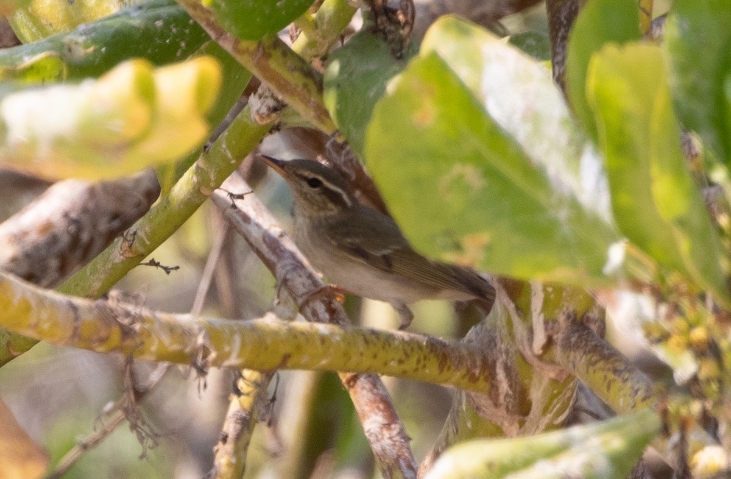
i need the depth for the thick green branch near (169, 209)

~21.4 inches

